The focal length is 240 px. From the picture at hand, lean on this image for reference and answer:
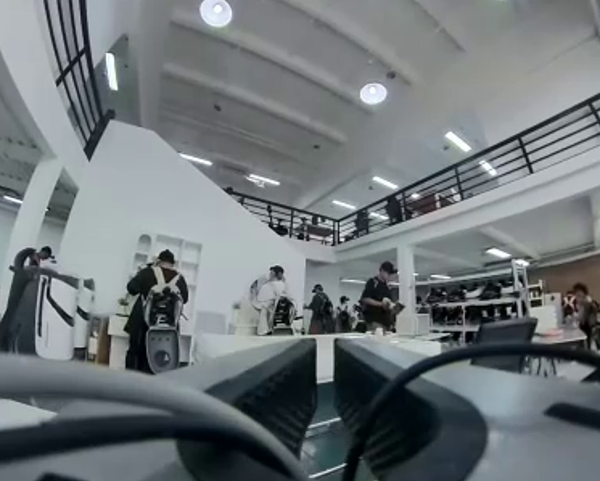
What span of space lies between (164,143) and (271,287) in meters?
3.080

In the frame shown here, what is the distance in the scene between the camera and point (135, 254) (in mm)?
3182

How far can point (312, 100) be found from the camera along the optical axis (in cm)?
590.7

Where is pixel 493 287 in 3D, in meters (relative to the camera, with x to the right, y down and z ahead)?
(3.070, 0.827, 3.219)

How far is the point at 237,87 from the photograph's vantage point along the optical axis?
557.4 cm

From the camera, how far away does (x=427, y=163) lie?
6.794 metres

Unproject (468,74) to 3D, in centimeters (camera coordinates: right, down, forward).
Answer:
(350.8, -342.5, 366.5)

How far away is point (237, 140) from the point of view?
7.460 metres

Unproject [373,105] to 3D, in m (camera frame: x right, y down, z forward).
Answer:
(1.993, -3.685, 5.802)

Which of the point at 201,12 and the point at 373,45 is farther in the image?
the point at 373,45

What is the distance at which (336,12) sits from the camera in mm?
3486

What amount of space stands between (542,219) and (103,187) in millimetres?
7300

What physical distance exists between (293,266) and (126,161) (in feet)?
11.287

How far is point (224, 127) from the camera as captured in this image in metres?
6.889

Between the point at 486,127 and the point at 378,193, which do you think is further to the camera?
the point at 378,193

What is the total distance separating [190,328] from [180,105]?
6.068 m

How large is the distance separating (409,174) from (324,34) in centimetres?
519.5

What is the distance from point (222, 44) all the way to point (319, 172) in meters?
5.223

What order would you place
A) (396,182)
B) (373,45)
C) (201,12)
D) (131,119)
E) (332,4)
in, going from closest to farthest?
1. (201,12)
2. (332,4)
3. (373,45)
4. (131,119)
5. (396,182)

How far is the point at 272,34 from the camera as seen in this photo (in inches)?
162.98

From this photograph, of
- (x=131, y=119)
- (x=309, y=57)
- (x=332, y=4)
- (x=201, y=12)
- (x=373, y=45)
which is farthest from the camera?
(x=131, y=119)

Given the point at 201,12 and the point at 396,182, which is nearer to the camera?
the point at 201,12

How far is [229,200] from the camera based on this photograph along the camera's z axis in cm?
418.1
